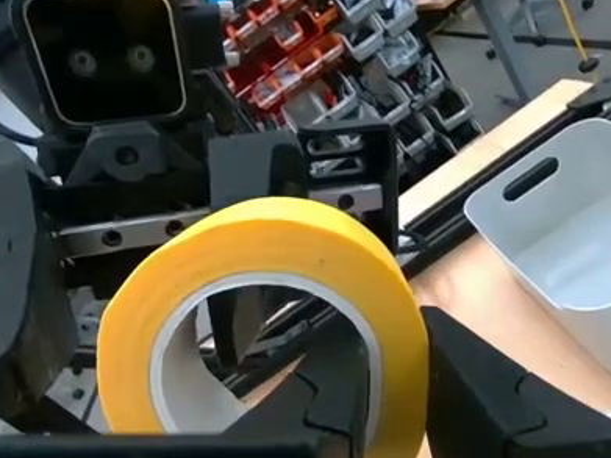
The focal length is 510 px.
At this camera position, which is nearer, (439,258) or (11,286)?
(11,286)

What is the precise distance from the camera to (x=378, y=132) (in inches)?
7.15

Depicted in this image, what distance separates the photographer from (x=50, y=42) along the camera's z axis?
163 millimetres

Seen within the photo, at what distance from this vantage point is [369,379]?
3.36 inches

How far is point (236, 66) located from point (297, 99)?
28.0 centimetres

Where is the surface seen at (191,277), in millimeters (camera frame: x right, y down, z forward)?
(-20, 9, 91)

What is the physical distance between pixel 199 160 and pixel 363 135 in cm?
6.0

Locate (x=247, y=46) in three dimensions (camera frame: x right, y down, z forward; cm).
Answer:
(-22.8, -73.4, 206.6)

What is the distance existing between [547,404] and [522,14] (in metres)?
3.753

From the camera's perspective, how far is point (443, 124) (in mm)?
2192

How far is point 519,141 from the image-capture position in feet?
2.000

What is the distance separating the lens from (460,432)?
0.073 metres

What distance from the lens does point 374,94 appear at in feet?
7.089

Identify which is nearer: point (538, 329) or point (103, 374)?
point (103, 374)

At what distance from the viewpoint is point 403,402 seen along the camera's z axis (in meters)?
0.092

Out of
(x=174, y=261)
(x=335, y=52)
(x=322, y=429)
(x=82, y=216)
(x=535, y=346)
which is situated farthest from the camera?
(x=335, y=52)

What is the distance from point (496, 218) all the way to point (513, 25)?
3317 mm

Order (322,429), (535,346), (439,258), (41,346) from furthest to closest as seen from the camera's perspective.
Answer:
(439,258), (535,346), (41,346), (322,429)

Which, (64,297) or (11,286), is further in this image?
(64,297)

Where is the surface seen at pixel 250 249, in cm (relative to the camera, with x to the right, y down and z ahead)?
(-0.9, 0.4, 9.0)

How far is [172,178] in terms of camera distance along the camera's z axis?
0.173 m

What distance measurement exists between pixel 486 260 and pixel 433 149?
1807 millimetres

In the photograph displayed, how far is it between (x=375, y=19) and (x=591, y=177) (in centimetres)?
172.7
